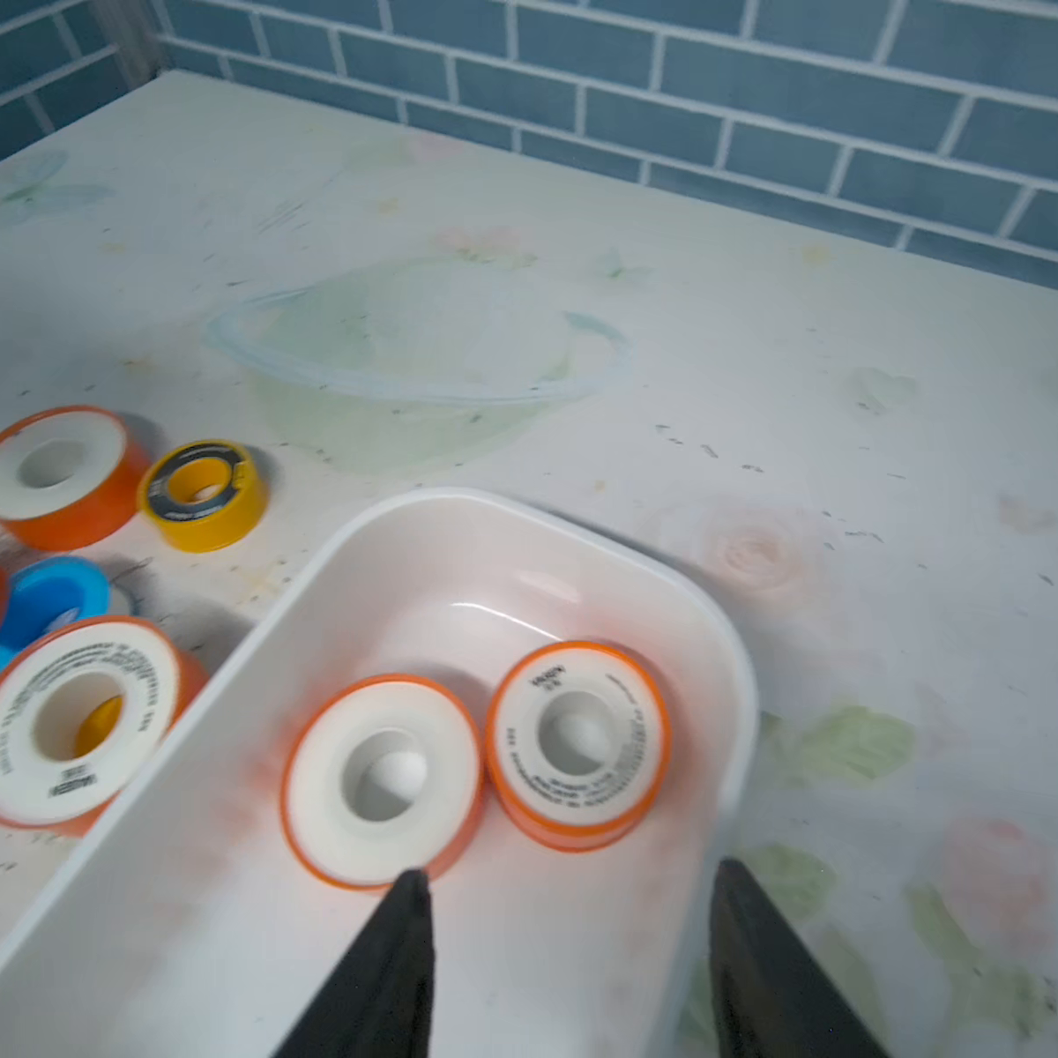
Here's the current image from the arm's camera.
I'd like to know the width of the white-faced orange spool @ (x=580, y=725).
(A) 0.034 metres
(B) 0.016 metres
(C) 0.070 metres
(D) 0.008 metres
C
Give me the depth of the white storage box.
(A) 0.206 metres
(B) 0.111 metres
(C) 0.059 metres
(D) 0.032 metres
A
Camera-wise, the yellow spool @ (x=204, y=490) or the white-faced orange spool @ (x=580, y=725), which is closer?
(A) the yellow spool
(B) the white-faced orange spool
B
